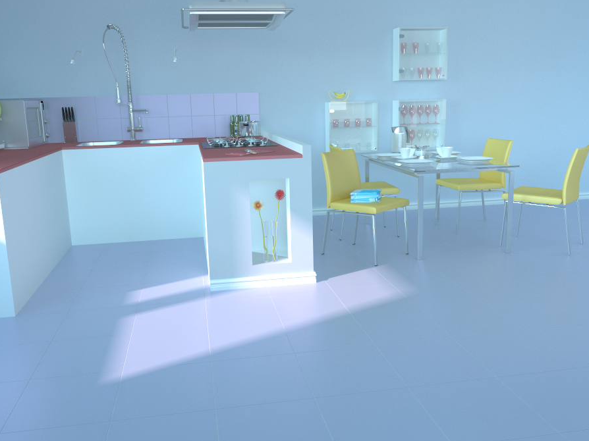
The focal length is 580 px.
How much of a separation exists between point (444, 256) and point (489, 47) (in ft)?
8.17

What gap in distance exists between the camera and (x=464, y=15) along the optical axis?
17.3 ft

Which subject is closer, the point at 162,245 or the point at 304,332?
the point at 304,332

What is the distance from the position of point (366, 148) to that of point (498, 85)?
1.44m

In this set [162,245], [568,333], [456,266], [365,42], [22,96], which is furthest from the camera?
[365,42]

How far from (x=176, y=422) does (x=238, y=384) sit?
319 millimetres

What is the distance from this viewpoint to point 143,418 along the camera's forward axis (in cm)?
199

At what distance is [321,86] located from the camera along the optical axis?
518cm

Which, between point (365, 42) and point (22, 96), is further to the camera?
point (365, 42)

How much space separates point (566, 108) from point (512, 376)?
421 centimetres

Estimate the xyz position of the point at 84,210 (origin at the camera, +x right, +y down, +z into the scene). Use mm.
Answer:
(-1601, -78, 4438)

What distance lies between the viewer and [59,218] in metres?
4.12

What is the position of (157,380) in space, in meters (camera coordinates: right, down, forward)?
(-0.53, 0.62, 2.26)

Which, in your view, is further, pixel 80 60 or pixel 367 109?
pixel 367 109

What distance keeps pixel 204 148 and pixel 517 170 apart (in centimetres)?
332

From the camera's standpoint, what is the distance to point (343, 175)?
4.02m

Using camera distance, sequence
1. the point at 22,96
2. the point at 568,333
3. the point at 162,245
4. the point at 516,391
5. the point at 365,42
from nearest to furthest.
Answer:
1. the point at 516,391
2. the point at 568,333
3. the point at 162,245
4. the point at 22,96
5. the point at 365,42

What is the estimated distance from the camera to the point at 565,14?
215 inches

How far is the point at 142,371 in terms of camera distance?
234 cm

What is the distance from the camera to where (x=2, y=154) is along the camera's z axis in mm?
3822

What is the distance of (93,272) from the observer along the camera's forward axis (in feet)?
12.3

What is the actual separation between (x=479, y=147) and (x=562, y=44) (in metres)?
1.23

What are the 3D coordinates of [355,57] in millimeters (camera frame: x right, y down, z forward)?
(540, -1446, 5181)
